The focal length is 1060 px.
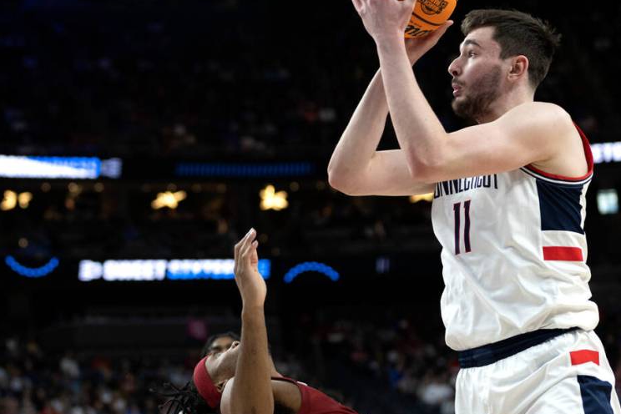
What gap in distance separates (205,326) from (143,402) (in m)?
5.48

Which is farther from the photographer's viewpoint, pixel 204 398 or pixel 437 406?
pixel 437 406

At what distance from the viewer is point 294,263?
28.2 m

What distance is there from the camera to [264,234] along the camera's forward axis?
93.5 ft

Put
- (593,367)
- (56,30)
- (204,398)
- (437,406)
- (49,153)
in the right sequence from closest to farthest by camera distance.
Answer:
(593,367), (204,398), (437,406), (49,153), (56,30)

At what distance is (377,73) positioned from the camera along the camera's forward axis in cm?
395

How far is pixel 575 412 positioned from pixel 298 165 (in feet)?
79.4

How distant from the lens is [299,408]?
12.9 ft

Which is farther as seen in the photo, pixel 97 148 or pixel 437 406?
pixel 97 148

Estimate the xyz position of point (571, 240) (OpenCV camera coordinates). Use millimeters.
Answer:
(860, 111, 3525)

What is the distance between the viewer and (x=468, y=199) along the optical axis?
3.62 metres

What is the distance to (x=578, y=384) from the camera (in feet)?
11.0

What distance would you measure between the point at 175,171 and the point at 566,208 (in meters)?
24.2

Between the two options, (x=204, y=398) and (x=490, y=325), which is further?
(x=204, y=398)

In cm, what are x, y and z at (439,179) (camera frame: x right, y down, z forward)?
(40, -9, 332)

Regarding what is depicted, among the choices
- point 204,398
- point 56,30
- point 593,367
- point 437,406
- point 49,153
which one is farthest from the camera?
point 56,30

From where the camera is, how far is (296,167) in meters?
27.4

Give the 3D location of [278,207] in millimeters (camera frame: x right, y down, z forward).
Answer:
(-933, 12, 30832)

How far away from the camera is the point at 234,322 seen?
2775cm

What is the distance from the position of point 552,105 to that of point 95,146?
23.9 meters

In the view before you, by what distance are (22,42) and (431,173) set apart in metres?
29.5

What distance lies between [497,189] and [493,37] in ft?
1.77

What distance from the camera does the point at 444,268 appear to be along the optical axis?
3.78 metres
